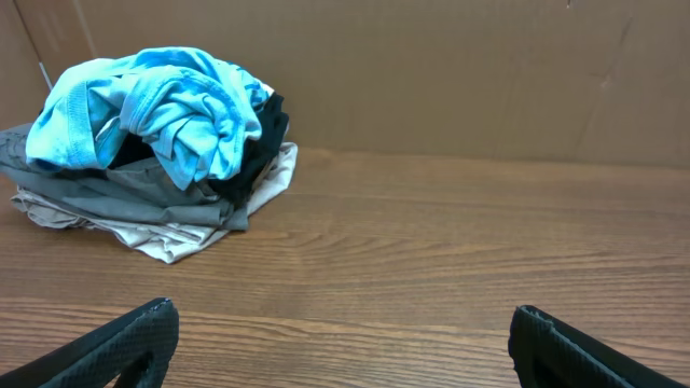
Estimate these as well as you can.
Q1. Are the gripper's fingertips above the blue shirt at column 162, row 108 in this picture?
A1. no

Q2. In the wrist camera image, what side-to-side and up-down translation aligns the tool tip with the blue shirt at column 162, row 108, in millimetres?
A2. left: 169 millimeters; up: 3 millimeters

